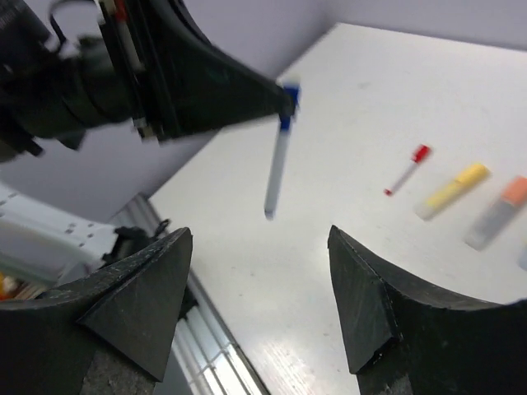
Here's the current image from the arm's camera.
1. which way to nudge the arm for the white pen @ <293, 90>, left or right
Tell me briefly.
Looks like right.
2. Compute the distance along the gripper's forward axis from the finger tips to the white pen @ <293, 90>. Tell me briefly.
It's 11.4cm.
